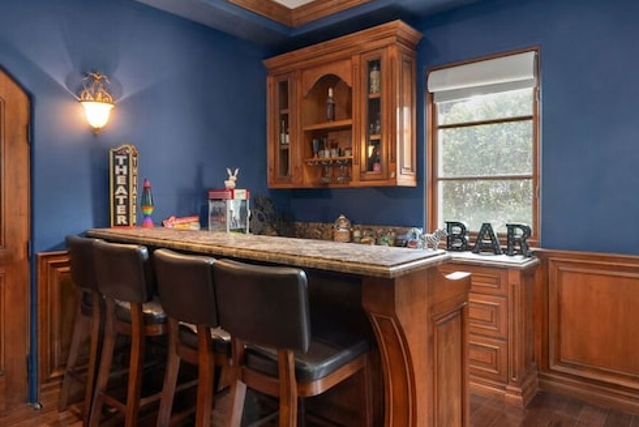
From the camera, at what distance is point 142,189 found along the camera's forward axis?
330 cm

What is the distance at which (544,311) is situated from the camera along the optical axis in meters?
3.03

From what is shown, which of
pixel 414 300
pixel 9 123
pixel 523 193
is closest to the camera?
pixel 414 300

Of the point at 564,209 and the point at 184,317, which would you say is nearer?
the point at 184,317

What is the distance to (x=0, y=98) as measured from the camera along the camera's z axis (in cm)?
262

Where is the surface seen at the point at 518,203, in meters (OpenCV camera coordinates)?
(1.49, -0.08, 3.25)

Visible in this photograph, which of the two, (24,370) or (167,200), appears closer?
(24,370)

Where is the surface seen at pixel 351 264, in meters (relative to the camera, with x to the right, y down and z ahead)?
(0.11, 0.17, 1.53)

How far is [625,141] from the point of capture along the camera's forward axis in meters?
2.71

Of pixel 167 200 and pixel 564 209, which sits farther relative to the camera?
pixel 167 200

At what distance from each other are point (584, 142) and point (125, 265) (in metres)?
2.86

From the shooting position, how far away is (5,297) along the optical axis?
271 cm

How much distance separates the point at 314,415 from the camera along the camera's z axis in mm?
2223

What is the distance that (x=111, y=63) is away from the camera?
10.2ft

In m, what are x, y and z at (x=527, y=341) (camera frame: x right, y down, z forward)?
(1.38, 0.85, 2.93)

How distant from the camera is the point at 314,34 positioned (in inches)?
156

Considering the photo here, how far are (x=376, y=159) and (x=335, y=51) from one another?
997 millimetres

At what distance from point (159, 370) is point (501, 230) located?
2.63 meters

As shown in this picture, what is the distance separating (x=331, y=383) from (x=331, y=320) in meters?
0.37

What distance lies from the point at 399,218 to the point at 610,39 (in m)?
1.99

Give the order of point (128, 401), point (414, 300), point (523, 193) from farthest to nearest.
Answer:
1. point (523, 193)
2. point (128, 401)
3. point (414, 300)

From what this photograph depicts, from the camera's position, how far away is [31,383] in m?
2.82

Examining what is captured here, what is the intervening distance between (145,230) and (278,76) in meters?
2.14
